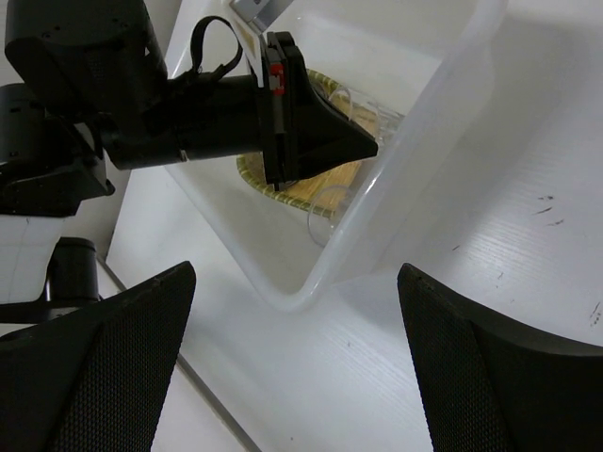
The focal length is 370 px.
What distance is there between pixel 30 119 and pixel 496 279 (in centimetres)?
37.4

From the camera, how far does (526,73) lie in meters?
0.335

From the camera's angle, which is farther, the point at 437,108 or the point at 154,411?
the point at 437,108

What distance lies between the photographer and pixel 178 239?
2.223ft

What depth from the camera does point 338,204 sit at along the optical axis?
413 millimetres

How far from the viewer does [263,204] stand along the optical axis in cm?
50.1

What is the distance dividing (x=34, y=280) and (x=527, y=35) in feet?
1.695

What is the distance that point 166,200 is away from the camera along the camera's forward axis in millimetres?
725

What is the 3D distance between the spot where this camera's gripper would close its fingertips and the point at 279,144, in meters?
0.144

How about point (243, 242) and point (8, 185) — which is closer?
point (8, 185)

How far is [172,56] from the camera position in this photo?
785 mm

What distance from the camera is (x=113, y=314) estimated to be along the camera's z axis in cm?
9.1

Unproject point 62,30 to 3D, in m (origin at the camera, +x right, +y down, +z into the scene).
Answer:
(-0.122, -0.095, 0.180)

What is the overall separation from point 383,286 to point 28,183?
0.322 m

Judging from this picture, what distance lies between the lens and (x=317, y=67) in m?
0.506

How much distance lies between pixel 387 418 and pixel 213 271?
0.345 metres

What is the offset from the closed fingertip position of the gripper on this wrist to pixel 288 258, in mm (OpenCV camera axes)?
(-17, 20, 259)

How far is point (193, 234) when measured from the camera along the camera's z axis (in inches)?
25.55

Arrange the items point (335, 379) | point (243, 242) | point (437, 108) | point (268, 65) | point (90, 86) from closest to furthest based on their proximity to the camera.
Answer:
point (90, 86), point (268, 65), point (437, 108), point (243, 242), point (335, 379)

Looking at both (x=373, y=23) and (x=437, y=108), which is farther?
(x=373, y=23)

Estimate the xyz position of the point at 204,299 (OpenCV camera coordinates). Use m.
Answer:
(-0.172, 0.125, 0.604)

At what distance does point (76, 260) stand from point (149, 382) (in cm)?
39.7

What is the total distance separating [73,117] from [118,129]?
0.025 meters

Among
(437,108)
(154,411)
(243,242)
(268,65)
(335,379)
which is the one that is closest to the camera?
(154,411)

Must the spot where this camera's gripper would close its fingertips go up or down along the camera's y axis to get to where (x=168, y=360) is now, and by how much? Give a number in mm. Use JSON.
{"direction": "down", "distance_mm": 26}

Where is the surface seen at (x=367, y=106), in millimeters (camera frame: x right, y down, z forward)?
(65, -131, 416)

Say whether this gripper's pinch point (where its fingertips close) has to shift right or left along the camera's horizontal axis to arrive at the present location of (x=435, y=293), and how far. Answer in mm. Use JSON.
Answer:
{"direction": "right", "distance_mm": 43}
